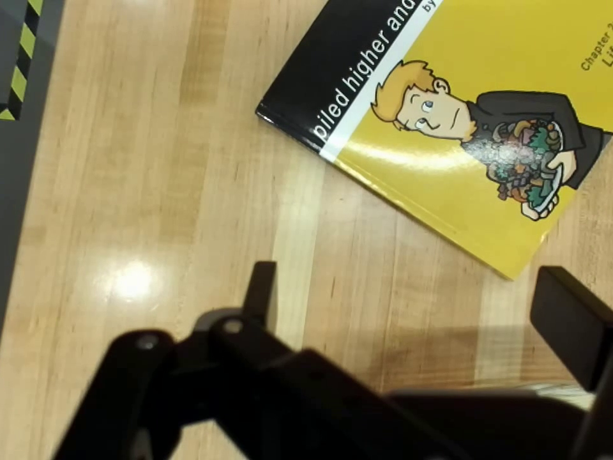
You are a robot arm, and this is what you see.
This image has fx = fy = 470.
- Which one is closer up, the pale wooden tabletop seen at <168, 160> or the yellow-and-black paperback book seen at <468, 121>? Answer in JSON.
- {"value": "yellow-and-black paperback book"}
- Which object, the spot at <417, 88> or the spot at <84, 89>, has more distance to the camera? Answer in JSON.
- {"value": "spot at <84, 89>"}
- How far back is the spot at <151, 270> relative to the spot at <545, 82>, as seen by the camera (centimetres)? Round it. Answer in JSON.
- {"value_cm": 4}
- what is distance between the pale wooden tabletop seen at <168, 160> and the yellow-and-black paperback book seen at <468, 121>
Give it in centimetres. Round it. Answer in JSON.
- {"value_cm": 20}
- What is the distance between the camera and the spot at <345, 110> (centimetres)? Round it. Answer in JSON.
- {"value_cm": 29}
- distance camera the spot at <116, 296>
Give it in centimetres. Round it. Answer in JSON.
- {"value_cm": 32}
- What depth does the camera see the spot at <326, 59> at (centimetres)? Round it. Answer in JSON.
- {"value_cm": 30}
